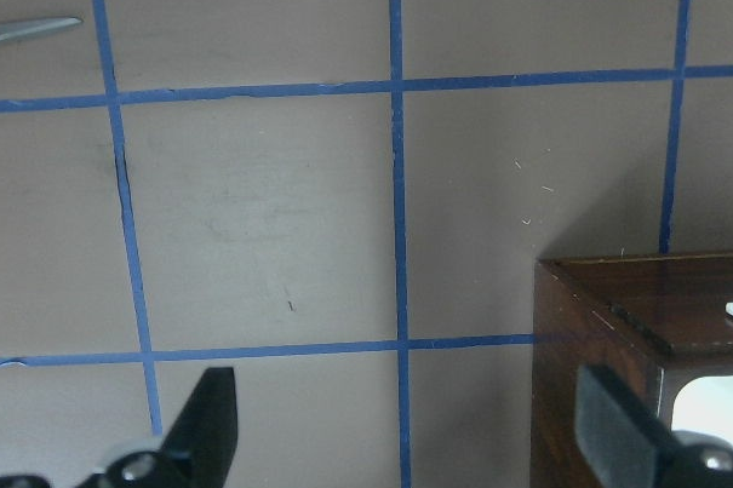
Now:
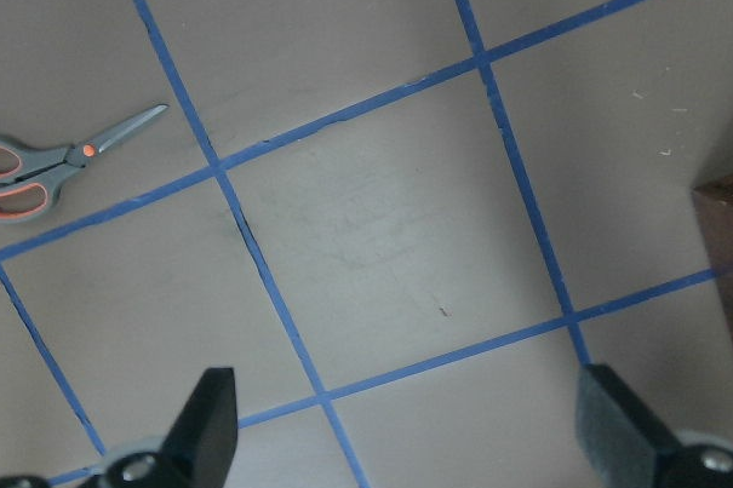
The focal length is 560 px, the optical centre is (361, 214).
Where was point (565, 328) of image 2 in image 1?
[395, 352]
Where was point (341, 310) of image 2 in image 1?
[192, 276]
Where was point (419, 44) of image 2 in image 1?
[346, 51]
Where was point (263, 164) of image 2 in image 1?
[161, 110]
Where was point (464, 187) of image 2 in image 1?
[345, 195]
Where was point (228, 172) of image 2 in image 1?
[122, 107]
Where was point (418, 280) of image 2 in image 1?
[276, 269]
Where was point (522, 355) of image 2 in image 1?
[350, 366]
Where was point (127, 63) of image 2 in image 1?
out of view
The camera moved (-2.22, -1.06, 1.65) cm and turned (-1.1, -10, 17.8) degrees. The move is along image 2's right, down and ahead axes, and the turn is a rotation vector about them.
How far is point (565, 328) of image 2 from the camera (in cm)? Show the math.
Match in image 1: (395, 352)
Lens distortion: small
With the camera's turn undone = (395, 352) rotated by (1.1, 10, -17.8) degrees = (534, 312)
Disparity in x = 534 - 565 = -31 px
Pixels from centre = 534 - 361 = 173 px
Depth = (focal length · move right - pixels from centre · move ahead) / disparity = (560 · (-2.22) - 173 · 1.65) / (-31) = (-1243.2 - 285.45) / (-31) = -1528.65 / (-31) = 49.3 cm
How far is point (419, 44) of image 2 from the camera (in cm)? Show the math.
Match in image 1: (346, 51)
Lens distortion: small
With the camera's turn undone = (346, 51) rotated by (1.1, 10, -17.8) degrees = (391, 36)
Disparity in x = 391 - 419 = -28 px
Pixels from centre = 391 - 361 = 30 px
Depth = (focal length · move right - pixels from centre · move ahead) / disparity = (560 · (-2.22) - 30 · 1.65) / (-28) = (-1243.2 - 49.5) / (-28) = -1292.7 / (-28) = 46.2 cm
